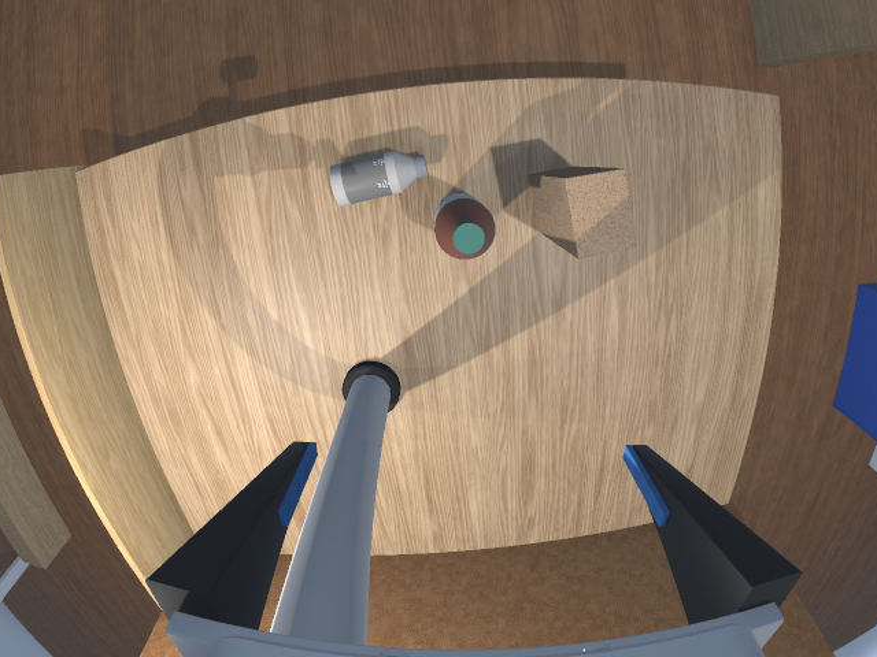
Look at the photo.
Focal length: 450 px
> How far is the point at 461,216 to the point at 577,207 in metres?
0.117 m
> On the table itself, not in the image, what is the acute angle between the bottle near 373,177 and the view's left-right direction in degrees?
11 deg
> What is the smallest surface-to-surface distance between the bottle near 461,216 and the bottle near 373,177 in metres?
0.036 m
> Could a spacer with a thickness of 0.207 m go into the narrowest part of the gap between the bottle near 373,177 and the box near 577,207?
no
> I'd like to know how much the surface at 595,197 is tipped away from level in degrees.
0 deg
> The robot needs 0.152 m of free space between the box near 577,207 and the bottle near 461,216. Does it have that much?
no
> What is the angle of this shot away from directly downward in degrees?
20 deg
